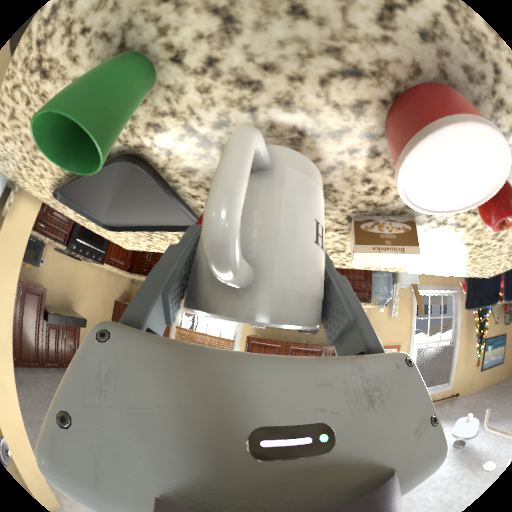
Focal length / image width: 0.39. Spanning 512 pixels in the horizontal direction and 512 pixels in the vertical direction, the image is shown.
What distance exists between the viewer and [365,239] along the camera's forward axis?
292 mm

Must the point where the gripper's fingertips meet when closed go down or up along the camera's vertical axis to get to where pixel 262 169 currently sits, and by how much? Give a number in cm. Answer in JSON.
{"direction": "up", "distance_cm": 3.8}

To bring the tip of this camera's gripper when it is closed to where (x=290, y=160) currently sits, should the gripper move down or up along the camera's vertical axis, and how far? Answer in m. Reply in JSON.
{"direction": "up", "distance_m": 0.047}

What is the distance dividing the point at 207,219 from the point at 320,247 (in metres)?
0.067

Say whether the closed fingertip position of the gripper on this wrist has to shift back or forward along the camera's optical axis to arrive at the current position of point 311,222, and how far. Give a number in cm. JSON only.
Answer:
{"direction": "back", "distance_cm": 5.0}

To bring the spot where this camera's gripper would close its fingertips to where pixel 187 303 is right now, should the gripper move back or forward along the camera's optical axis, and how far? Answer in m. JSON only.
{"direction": "back", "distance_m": 0.055}

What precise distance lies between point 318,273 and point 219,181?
66mm

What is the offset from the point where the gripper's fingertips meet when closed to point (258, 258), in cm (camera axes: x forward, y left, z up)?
(-6.4, 0.0, -0.7)

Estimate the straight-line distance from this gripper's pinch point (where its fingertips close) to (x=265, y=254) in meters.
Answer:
0.063

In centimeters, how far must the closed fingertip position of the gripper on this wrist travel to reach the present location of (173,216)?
33.9

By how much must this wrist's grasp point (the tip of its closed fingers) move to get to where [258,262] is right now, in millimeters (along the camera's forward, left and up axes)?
(-64, 1, -9)

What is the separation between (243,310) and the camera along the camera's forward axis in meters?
0.076

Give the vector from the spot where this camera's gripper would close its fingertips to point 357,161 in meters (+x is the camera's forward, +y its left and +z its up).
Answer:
(0.051, -0.120, 0.107)

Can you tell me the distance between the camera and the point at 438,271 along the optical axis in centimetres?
48.9

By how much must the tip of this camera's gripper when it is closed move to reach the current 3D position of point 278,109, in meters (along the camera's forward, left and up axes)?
(0.008, -0.020, 0.135)

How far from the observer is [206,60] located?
106 mm

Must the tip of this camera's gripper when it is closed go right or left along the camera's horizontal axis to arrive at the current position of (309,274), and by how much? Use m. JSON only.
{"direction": "right", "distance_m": 0.023}

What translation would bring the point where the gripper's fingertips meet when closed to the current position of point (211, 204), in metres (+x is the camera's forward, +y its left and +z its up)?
(-0.095, 0.014, 0.007)

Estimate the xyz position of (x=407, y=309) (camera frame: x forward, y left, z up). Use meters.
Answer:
(2.114, -2.098, -0.741)

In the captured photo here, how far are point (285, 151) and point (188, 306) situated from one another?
99 millimetres
